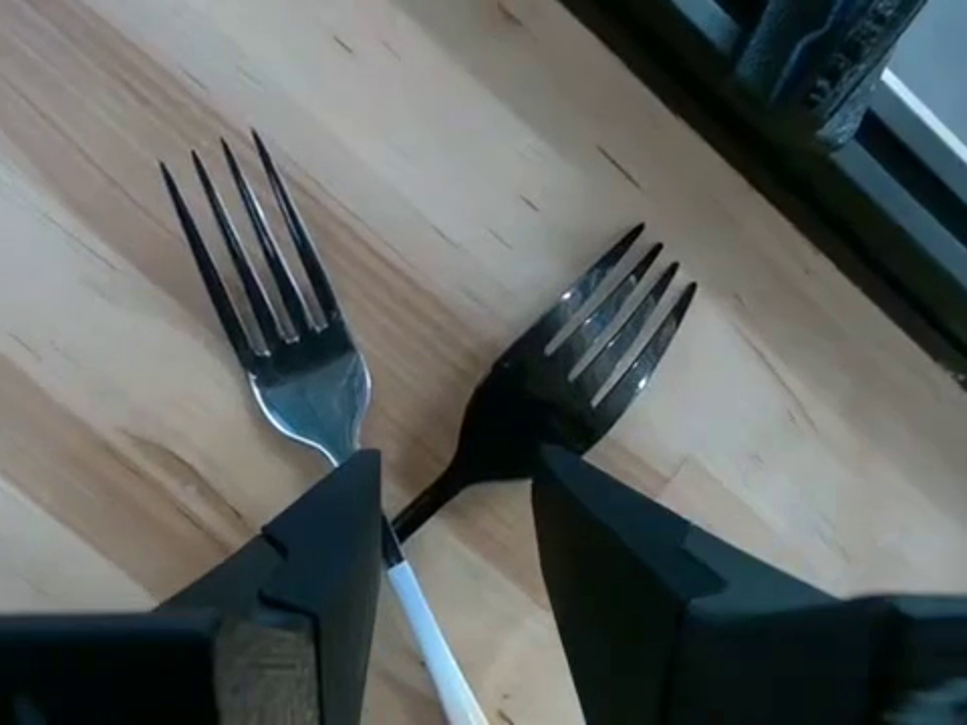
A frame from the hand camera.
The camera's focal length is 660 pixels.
The horizontal and vertical correction to target the silver fork @ x=301, y=361 is 0.029 m to the left and 0.011 m up.
For the fingertips to be even with the white handle @ x=422, y=623, the arm must advance 0.005 m.
Relative to where the gripper currently aims, the glossy black utensil @ x=534, y=405 lies 0.016 m to the right and 0.002 m up.
In the gripper's forward direction, the gap from the tips to the glossy black utensil @ x=534, y=405 measures 0.022 m.
To bring the jaws onto the white handle @ x=422, y=623 vertically in the wrist view, the gripper should travel 0.036 m down.
The arm's lateral step to align the jaws with the white handle @ x=422, y=623 is 0.006 m to the left.
